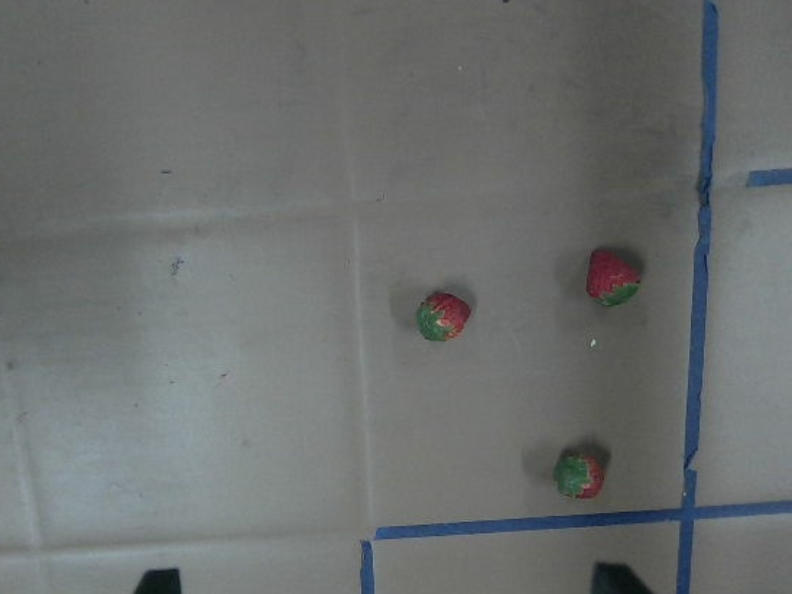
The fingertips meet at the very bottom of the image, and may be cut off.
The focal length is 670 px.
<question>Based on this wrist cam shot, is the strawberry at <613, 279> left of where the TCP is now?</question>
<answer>no</answer>
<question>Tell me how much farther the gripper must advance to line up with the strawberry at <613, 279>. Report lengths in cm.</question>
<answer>Close to 27.5 cm.</answer>
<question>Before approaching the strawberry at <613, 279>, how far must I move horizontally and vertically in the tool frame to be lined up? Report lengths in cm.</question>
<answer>The gripper should go 16.4 cm right and 7.0 cm up.</answer>
